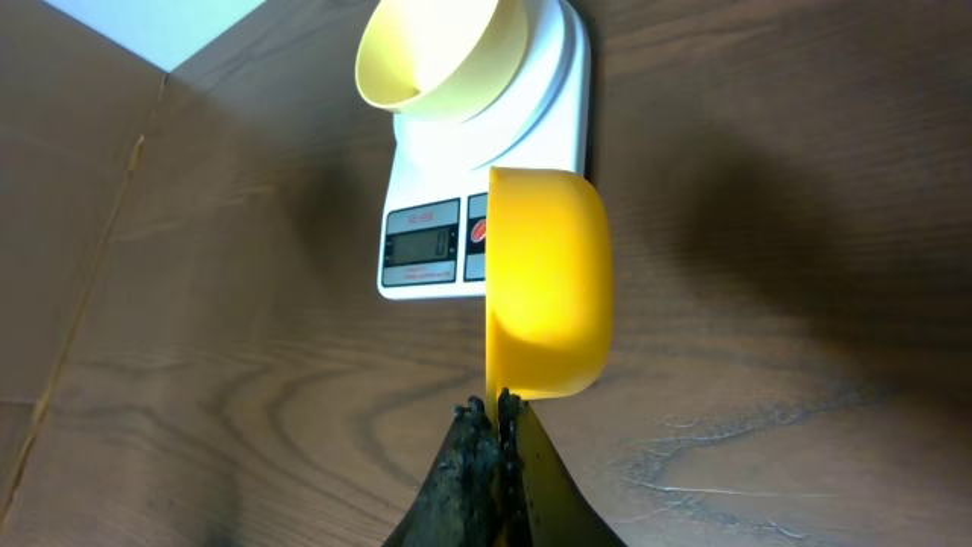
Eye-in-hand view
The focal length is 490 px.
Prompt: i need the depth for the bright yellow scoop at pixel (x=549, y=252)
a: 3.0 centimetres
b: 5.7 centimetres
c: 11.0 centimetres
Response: c

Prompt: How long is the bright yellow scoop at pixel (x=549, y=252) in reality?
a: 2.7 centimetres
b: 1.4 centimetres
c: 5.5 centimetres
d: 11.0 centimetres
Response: c

